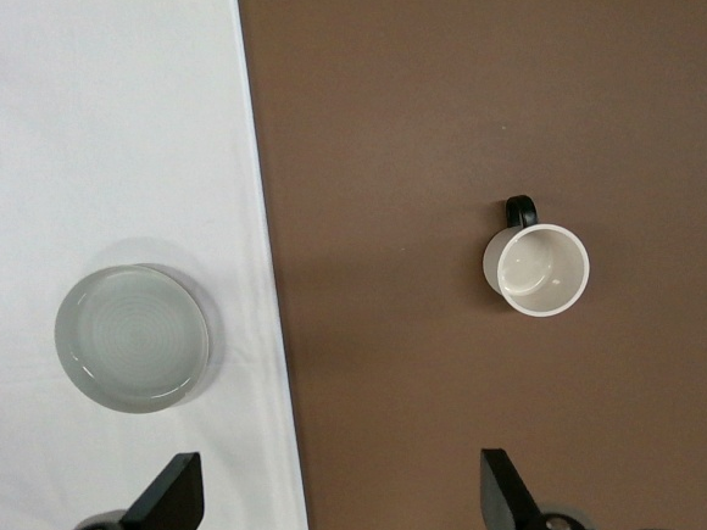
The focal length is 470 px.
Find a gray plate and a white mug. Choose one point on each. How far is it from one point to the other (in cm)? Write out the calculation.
Gray plate: at (133, 338), depth ≈ 57.5 cm
White mug: at (540, 271), depth ≈ 55.8 cm
Difference in the image plane ≈ 49.8 cm
Depth difference = 57.5 − 55.8 = 1.7 cm
Straight-line distance = √(difference in the image plane² + depth difference²) = √(49.8² + 1.7²) = 49.8 cm
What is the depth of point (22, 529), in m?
0.630
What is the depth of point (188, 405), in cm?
59.5
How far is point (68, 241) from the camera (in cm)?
55.8
